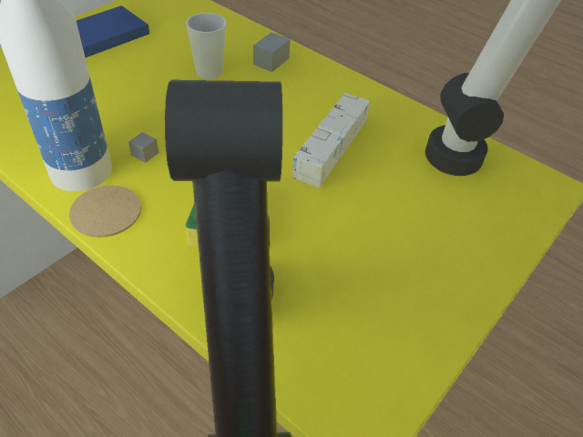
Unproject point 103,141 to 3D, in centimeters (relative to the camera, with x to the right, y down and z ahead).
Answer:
(-26.2, -10.7, 77.7)

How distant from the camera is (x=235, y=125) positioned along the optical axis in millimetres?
333

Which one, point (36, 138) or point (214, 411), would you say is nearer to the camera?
point (214, 411)

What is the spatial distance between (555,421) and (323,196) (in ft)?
3.384

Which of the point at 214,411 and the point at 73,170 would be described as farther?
the point at 73,170

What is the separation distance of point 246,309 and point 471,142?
0.560m

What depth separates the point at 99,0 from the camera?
4.380ft

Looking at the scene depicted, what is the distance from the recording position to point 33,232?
154.9 cm

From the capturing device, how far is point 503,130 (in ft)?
7.298

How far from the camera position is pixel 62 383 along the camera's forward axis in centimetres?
142.0

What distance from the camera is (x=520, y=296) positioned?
167.8cm

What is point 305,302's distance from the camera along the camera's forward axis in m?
0.683

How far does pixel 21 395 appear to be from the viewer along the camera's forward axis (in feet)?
4.572

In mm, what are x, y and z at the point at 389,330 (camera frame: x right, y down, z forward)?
(116, 133, 663)

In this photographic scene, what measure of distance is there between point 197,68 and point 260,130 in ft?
2.299

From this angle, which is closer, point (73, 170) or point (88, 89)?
point (88, 89)

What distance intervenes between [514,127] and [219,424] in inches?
83.35
